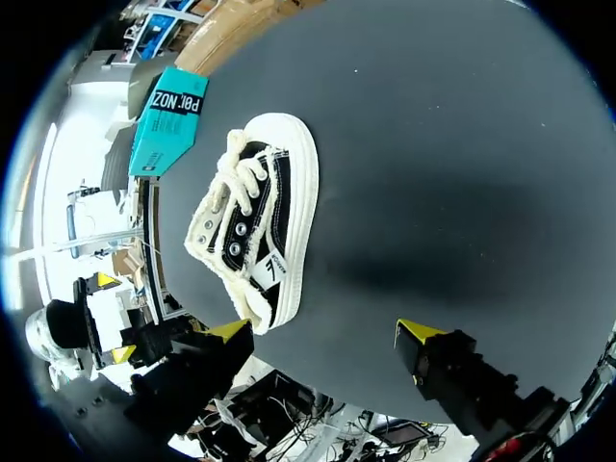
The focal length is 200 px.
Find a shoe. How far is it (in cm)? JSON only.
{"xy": [248, 230], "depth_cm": 17.5}
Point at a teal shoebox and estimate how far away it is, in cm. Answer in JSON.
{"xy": [166, 134], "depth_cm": 30.5}
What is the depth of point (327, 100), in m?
0.19
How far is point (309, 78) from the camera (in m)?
0.20
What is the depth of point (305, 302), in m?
0.24
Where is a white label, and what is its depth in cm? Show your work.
Position in the image: (268, 271)
Edges: (257, 281), (284, 259)
Apparent span = sqrt((284 - 257)^2 + (281 - 259)^2) = 35 px
True span: about 3.5 cm
Depth = focal length * true span / apparent span = 200 * 3.5 / 35 = 20.0 cm
